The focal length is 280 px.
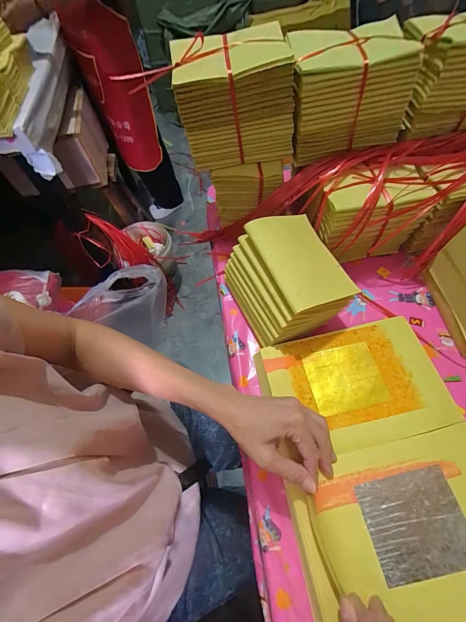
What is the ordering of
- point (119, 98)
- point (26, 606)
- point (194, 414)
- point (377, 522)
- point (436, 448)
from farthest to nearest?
point (119, 98) > point (194, 414) > point (436, 448) > point (377, 522) > point (26, 606)

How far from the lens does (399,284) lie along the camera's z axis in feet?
1.624

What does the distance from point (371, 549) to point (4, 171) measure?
1.390 meters

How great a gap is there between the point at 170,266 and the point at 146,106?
2.226 ft

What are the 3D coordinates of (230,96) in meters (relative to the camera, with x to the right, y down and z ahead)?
(-0.002, -0.287, 0.389)

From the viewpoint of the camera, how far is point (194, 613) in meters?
0.416

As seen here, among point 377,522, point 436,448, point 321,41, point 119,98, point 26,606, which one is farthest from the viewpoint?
point 119,98

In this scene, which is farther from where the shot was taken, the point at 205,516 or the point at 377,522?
the point at 205,516

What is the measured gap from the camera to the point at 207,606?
426mm

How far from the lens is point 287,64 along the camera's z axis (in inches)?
14.31

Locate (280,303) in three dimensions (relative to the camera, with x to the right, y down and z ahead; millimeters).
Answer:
(66, -9, 384)

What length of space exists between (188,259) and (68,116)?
72.6 cm

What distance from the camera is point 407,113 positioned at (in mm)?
420

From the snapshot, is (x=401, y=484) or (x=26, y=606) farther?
(x=401, y=484)

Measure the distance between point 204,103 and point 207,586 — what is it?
27.83 inches

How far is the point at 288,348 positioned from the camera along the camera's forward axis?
0.418 metres

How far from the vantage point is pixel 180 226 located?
5.399 feet

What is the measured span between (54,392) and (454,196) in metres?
0.584

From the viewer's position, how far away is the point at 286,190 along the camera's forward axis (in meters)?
0.475

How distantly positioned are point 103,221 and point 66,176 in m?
0.206

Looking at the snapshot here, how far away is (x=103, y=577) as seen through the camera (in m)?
0.206

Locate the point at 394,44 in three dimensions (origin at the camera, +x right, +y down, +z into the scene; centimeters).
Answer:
(21.5, -35.2, 37.7)

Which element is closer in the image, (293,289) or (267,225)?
(293,289)
